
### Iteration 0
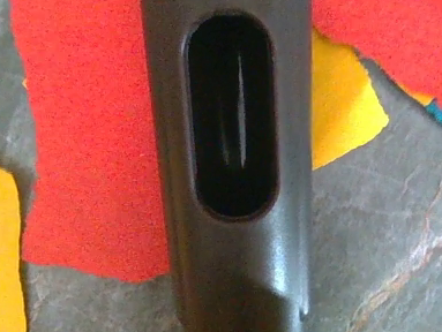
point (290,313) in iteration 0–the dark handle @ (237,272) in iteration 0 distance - 11 millimetres

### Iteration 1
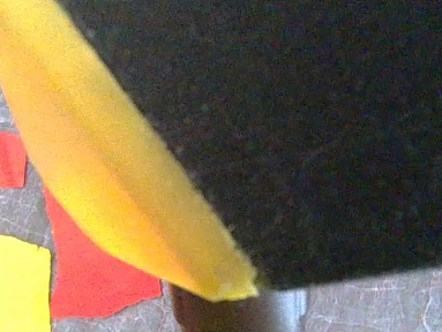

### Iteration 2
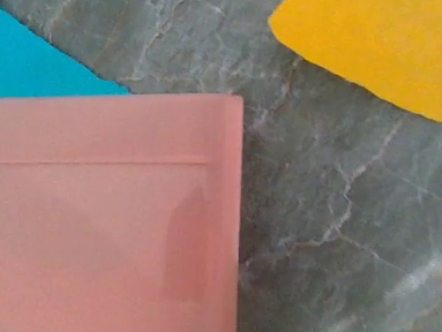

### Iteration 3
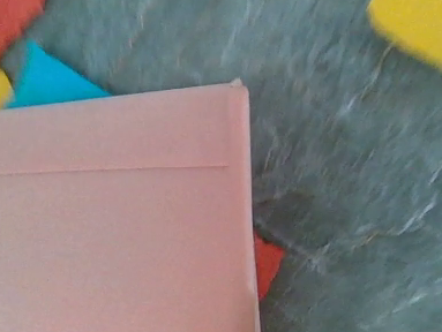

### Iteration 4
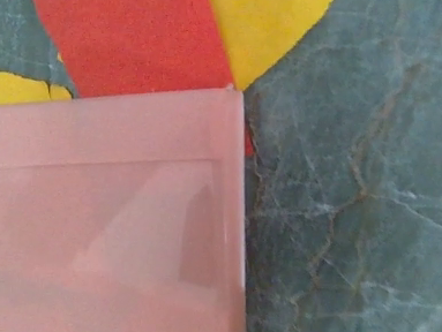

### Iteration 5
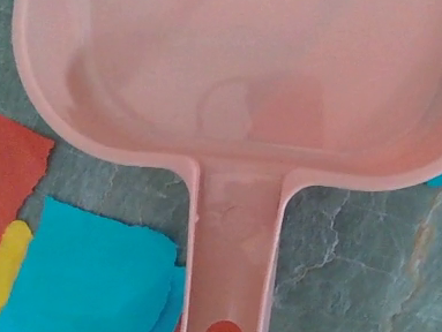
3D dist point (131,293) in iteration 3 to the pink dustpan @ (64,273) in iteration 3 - 20 millimetres
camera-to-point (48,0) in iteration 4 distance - 111 millimetres
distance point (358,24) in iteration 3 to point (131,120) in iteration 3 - 55 millimetres
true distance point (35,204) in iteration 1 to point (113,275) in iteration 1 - 45 millimetres
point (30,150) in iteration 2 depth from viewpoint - 114 millimetres
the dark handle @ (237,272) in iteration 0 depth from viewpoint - 63 millimetres
